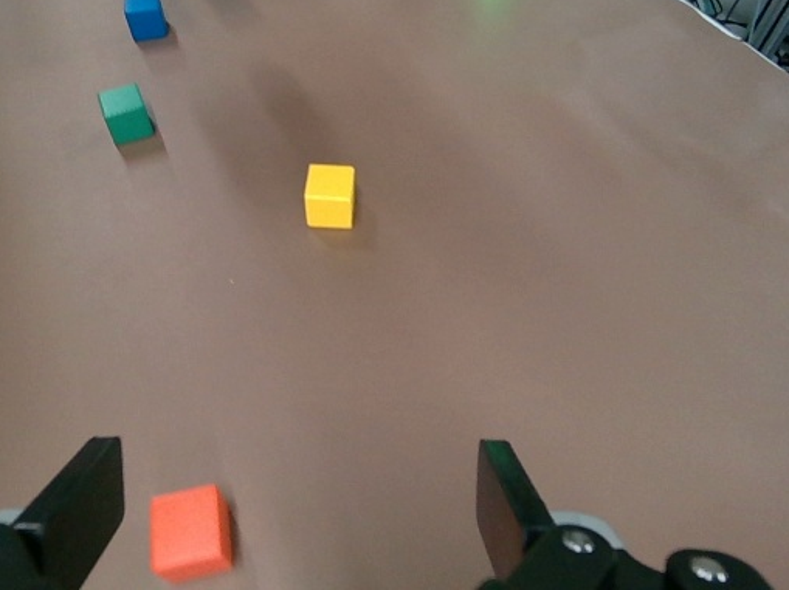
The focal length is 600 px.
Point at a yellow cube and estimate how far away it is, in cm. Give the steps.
Location: (330, 180)
Opposite edges: (329, 164), (329, 228)
Size in pixels = 228 - 164 = 64 px
True size ~ 6.9 cm
Distance = focal length * true size / size in pixels = 600 * 6.9 / 64 = 64.7 cm
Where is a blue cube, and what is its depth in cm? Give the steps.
Location: (144, 13)
Opposite edges: (127, 22), (162, 10)
Size in pixels = sqrt((162 - 127)**2 + (22 - 10)**2) = 37 px
True size ~ 5.4 cm
Distance = focal length * true size / size in pixels = 600 * 5.4 / 37 = 87.6 cm
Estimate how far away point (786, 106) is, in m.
0.78
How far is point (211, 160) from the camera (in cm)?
74.0
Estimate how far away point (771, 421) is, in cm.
52.0
